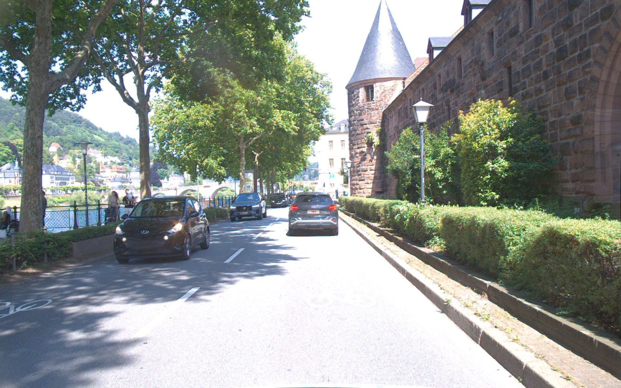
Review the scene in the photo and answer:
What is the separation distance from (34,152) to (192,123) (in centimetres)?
3386

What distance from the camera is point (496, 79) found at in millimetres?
22176

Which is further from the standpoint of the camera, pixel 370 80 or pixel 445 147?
pixel 370 80

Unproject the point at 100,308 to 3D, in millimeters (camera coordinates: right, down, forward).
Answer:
(-3016, 1573, 7315)

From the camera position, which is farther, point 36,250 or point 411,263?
point 36,250

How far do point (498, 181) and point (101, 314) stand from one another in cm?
1464

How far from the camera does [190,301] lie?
761 centimetres

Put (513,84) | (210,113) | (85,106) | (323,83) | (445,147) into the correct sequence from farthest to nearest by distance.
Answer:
(323,83), (210,113), (85,106), (445,147), (513,84)

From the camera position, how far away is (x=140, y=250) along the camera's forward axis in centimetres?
1225

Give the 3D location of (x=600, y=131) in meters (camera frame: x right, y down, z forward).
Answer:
(8.15, -1.61, 14.94)

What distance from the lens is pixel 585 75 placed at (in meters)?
15.5

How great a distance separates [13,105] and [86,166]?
608 cm

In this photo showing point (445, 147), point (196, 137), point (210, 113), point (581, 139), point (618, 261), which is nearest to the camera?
point (618, 261)

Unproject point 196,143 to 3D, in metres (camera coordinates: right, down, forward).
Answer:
(-11.25, -4.31, 49.39)

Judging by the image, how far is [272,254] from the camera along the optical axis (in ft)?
42.6

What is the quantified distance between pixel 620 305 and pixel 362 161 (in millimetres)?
47694

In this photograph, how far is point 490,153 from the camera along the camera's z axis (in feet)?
60.1

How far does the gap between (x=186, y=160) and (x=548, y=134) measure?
42434 mm

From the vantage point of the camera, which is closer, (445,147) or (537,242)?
(537,242)

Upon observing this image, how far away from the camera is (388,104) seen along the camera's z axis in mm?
50572

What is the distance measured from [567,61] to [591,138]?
267 cm

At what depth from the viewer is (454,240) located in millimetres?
8922

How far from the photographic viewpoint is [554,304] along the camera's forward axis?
5435 millimetres
